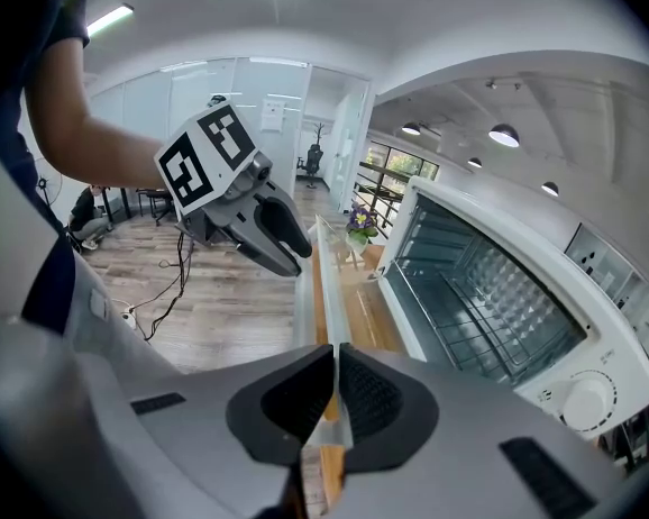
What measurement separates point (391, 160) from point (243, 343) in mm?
5786

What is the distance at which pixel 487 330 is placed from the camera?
269mm

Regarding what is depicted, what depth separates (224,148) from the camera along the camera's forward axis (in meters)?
0.118

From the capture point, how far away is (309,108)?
3.401 m

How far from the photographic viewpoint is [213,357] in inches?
33.36

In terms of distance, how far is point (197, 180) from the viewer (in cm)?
11.3

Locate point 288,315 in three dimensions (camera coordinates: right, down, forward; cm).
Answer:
(-26.7, 40.2, 118.7)

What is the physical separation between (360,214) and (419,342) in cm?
33.6

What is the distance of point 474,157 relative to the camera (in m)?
3.528

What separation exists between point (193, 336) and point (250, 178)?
1.234 metres

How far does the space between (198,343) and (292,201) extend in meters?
1.179

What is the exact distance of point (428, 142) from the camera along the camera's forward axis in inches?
149.63

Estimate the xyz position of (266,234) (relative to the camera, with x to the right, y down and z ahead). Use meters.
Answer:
(-0.063, -0.027, 0.180)

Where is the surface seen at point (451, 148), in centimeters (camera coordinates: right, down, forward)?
(364.2, -327.5, 364.6)

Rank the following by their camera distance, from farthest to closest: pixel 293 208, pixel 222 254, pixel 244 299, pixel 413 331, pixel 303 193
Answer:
1. pixel 303 193
2. pixel 222 254
3. pixel 244 299
4. pixel 413 331
5. pixel 293 208

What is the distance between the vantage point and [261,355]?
36.39 inches

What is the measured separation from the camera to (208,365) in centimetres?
80.3

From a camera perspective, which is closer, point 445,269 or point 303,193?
point 445,269

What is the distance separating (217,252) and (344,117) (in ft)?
11.388

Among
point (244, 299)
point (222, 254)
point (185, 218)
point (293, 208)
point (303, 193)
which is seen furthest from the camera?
point (303, 193)

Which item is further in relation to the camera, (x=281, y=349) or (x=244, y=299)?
(x=244, y=299)

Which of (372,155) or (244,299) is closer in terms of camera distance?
(244,299)
